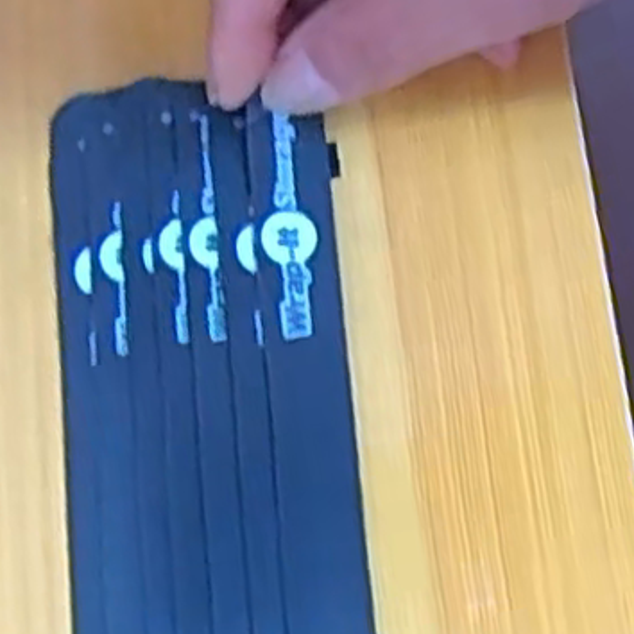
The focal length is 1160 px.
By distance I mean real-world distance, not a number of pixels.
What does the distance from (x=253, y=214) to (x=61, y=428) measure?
0.068m

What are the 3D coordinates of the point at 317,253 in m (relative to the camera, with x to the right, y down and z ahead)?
(0.000, -0.015, 0.274)

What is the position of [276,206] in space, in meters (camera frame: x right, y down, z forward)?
(-0.010, -0.026, 0.277)

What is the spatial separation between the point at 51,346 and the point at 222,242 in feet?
0.156

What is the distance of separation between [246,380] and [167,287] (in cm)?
3.0

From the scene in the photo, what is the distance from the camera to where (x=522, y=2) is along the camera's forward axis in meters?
0.242

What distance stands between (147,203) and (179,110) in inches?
0.99

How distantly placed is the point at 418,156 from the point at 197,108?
0.182 feet

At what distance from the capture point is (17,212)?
28.4cm

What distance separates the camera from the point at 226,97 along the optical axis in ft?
0.888

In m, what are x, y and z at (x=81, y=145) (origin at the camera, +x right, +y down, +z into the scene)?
(-0.058, -0.042, 0.287)

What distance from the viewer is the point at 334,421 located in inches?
10.57

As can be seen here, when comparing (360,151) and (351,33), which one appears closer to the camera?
(351,33)

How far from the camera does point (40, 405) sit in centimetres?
27.1

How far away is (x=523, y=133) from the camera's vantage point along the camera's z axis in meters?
0.288

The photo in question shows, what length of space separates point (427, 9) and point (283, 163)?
53mm

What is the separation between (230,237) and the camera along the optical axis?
27.8 cm

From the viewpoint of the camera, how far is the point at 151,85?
0.287 meters

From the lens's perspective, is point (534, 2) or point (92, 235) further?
point (92, 235)

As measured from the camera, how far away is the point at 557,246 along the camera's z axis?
0.943 feet
